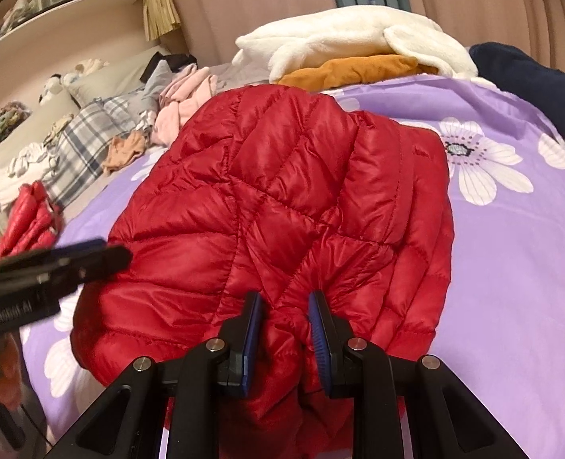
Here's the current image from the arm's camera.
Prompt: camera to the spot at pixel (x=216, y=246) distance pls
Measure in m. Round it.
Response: 0.12

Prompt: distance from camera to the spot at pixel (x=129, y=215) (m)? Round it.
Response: 0.15

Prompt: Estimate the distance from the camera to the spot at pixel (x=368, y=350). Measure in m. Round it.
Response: 0.07

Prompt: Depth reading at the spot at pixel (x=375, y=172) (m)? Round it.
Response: 0.12

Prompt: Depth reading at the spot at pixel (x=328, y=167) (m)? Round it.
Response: 0.12

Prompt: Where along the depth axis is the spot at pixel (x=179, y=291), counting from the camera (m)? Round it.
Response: 0.12

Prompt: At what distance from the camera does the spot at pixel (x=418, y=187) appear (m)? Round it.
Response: 0.13

